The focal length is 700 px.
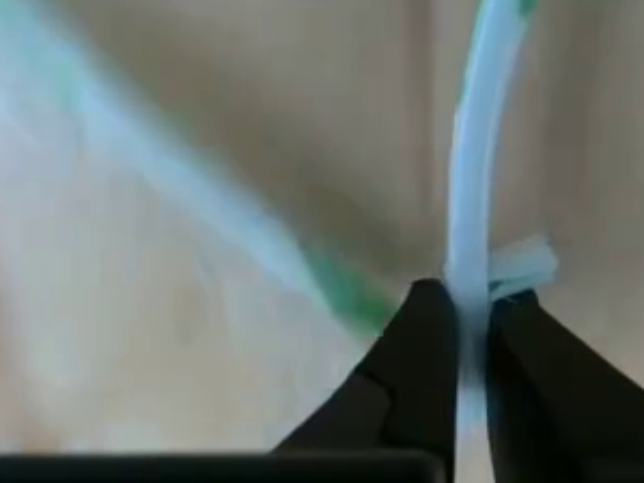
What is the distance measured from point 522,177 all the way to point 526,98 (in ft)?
0.042

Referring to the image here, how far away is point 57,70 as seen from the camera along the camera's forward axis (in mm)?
121

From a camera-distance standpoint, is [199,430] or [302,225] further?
[199,430]

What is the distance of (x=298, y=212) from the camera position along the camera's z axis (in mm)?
120

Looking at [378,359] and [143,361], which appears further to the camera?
[143,361]

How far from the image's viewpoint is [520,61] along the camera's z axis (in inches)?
3.66

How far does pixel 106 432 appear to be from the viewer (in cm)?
17.5

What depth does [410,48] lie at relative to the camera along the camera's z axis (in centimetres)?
9.7

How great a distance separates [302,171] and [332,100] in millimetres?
14

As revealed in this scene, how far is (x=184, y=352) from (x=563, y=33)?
0.325ft

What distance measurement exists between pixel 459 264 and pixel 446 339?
3.2 centimetres

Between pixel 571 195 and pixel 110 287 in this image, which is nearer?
pixel 571 195

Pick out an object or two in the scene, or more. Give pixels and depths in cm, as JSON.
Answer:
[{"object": "green-and-white toothbrush", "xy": [492, 104], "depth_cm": 9.8}]

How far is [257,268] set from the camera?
0.130 metres

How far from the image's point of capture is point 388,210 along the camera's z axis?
11.4cm

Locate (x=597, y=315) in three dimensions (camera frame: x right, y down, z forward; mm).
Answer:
(45, 12, 111)

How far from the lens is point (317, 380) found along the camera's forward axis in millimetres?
141

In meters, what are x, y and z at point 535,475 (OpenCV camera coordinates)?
(0.021, 0.023, 0.070)
